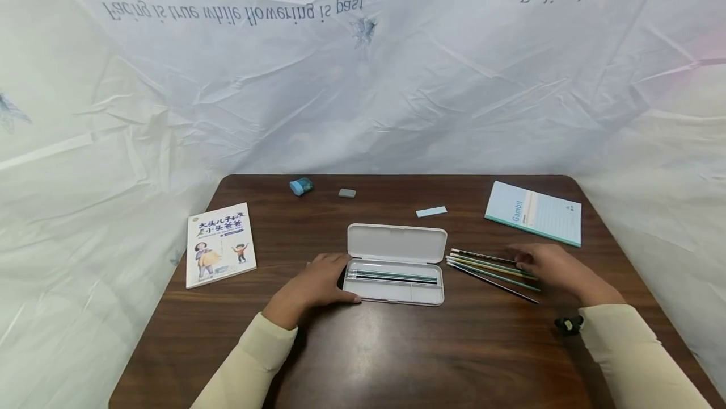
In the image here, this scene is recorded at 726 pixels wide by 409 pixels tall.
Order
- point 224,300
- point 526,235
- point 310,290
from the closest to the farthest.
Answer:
point 310,290 < point 224,300 < point 526,235

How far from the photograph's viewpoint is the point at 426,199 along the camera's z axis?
2.284 feet

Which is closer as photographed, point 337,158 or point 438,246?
point 438,246

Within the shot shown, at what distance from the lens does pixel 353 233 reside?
0.550m

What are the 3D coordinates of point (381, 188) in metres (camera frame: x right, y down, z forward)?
(0.055, -0.043, 0.730)

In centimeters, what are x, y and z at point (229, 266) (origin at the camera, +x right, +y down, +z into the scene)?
(-29.3, 15.7, 57.8)

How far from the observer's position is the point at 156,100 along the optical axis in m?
0.505

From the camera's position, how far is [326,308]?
0.522 meters

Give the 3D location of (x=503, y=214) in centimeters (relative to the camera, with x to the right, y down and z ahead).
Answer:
(34.8, 3.2, 64.7)

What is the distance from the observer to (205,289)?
1.827 feet

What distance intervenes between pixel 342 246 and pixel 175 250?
40.1 centimetres

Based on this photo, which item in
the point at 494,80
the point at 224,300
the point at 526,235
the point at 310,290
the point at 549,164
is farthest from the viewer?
the point at 549,164

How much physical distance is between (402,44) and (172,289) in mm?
704

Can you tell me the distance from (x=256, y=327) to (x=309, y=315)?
0.144m

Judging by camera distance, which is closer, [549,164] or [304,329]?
[304,329]

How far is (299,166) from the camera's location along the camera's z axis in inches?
29.26

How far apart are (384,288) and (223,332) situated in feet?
1.059

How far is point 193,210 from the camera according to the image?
678 mm

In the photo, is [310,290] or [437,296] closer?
[310,290]

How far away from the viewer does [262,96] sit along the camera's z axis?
1.680ft

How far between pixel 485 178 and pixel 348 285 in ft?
1.616

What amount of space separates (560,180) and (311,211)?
2.248 feet

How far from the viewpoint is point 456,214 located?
65.5cm
